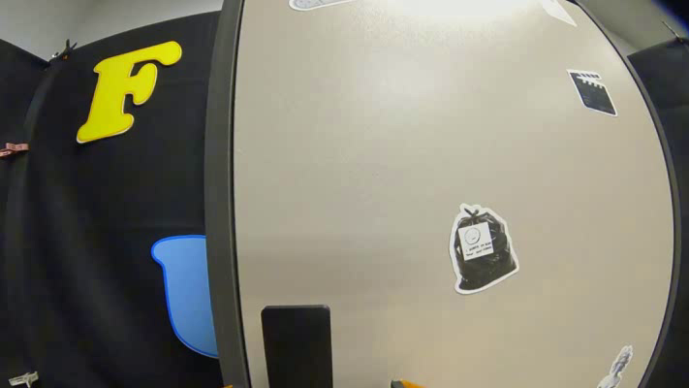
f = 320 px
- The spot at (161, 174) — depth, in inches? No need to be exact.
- 23 in.
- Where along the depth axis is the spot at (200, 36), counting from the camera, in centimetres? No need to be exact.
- 65 cm.
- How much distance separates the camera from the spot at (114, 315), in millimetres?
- 505 mm.
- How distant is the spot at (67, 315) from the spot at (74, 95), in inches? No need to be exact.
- 26 in.
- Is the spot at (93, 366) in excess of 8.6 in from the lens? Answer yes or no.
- Yes.
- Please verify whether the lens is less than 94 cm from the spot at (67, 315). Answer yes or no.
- Yes.
